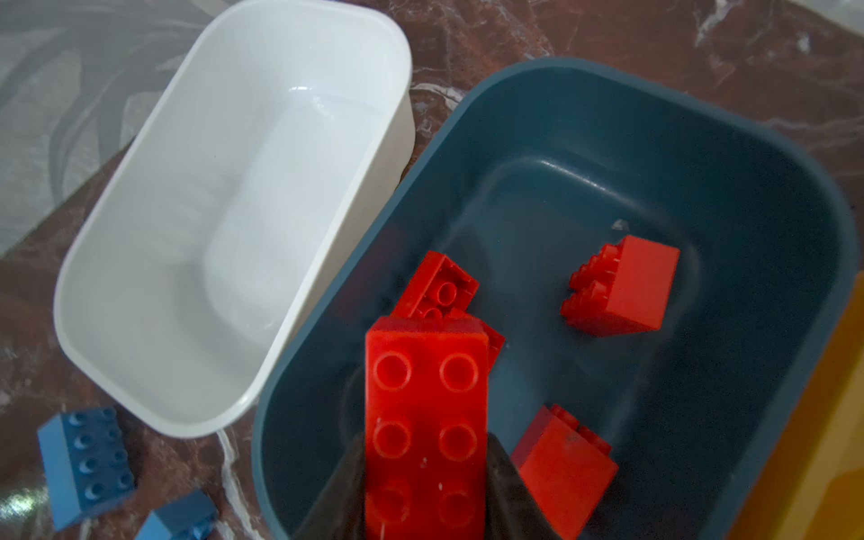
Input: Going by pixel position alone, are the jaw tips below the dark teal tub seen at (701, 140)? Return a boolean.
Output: true
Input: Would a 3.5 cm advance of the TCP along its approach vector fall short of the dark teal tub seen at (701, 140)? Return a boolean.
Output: true
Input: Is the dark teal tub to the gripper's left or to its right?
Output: right
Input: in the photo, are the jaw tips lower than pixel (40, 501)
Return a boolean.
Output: false
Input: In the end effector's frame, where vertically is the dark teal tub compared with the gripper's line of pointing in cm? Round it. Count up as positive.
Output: 8
